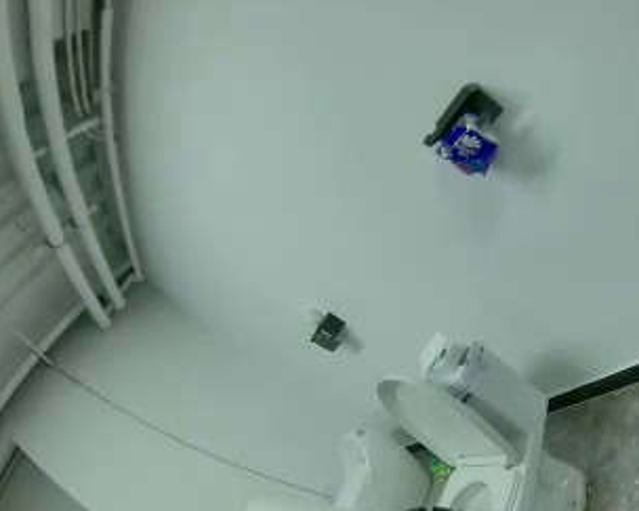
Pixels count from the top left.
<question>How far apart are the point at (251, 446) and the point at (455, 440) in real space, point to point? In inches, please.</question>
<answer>The distance is about 67.5 in.</answer>
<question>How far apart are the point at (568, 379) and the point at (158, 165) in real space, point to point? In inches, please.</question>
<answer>The distance is about 82.7 in.</answer>
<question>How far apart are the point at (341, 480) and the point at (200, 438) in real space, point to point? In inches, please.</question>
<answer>The distance is about 41.2 in.</answer>
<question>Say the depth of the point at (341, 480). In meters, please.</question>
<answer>Estimated at 1.954 m.</answer>
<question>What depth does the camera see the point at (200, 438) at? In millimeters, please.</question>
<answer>It's roughly 2006 mm from the lens.</answer>
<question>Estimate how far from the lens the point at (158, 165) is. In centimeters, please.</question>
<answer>It's about 165.2 cm away.</answer>
